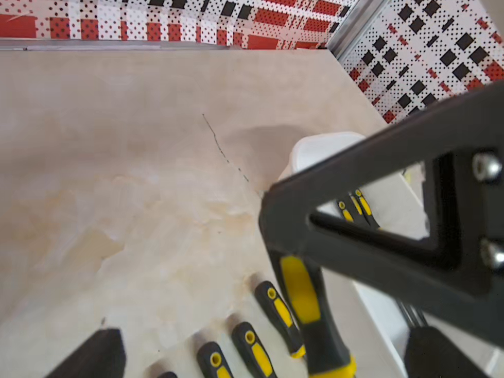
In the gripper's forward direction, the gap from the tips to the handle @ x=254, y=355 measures 0.103 m.
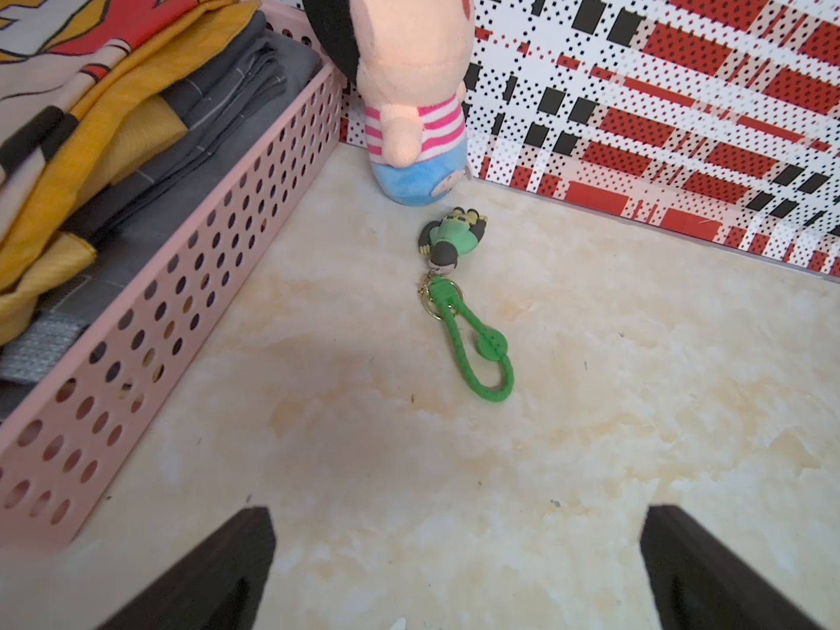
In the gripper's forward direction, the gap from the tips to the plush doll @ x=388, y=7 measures 0.195 m.
